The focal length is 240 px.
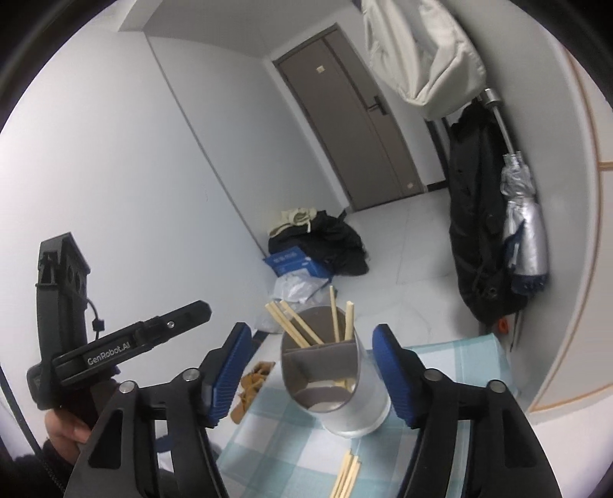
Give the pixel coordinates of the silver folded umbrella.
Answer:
(523,226)

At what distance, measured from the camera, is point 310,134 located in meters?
2.26

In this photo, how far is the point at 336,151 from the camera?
233.1cm

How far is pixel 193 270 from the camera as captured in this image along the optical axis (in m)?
1.08

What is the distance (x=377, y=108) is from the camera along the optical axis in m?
1.86

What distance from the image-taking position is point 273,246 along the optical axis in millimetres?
1469

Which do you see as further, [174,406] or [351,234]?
[351,234]

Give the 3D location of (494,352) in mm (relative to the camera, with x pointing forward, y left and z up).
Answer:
(266, -280, -135)

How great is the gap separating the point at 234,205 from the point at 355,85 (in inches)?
67.04

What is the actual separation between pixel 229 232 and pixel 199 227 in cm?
19.9

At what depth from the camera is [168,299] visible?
0.95 metres

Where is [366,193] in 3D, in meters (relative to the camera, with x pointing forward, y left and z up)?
(2.488, -0.593, 0.791)

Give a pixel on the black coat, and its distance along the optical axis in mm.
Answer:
(475, 230), 343 mm

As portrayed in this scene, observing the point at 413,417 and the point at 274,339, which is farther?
the point at 274,339

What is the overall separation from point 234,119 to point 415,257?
1.60m

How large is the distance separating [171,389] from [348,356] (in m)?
0.23

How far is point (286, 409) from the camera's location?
0.38 metres

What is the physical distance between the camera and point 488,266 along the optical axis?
0.35m

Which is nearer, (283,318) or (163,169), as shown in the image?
(283,318)
